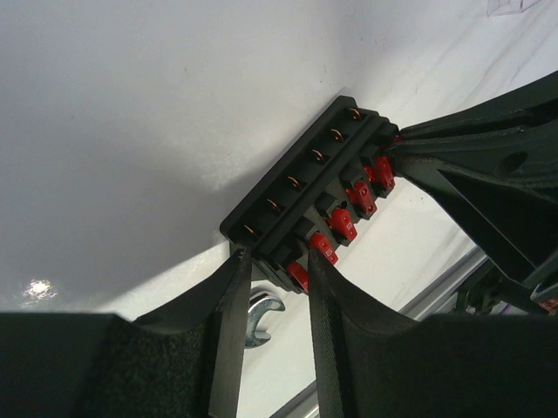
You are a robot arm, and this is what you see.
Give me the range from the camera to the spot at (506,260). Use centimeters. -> Approximately 13cm
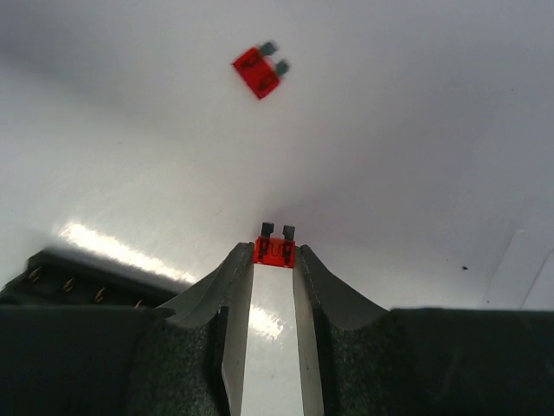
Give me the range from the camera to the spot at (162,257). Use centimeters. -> Approximately 17cm
